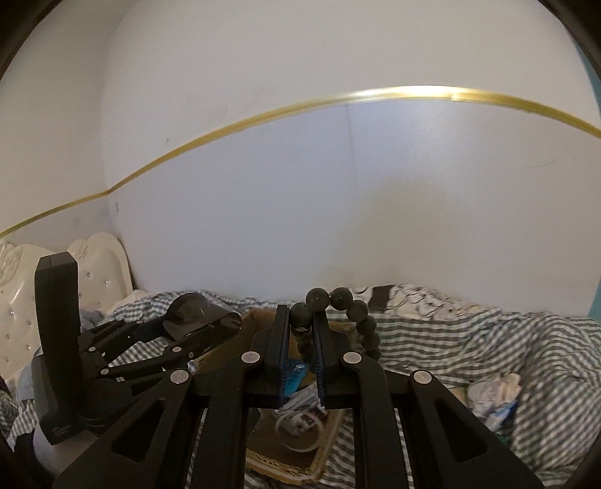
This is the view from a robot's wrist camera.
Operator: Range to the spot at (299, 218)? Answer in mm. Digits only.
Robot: 509
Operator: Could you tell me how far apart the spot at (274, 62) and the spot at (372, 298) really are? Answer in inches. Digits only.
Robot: 21.5
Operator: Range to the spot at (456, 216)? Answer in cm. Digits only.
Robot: 36.1
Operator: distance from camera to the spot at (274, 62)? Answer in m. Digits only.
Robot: 0.390
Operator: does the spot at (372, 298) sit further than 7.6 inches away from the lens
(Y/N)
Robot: Y
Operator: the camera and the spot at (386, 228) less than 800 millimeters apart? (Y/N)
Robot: Y
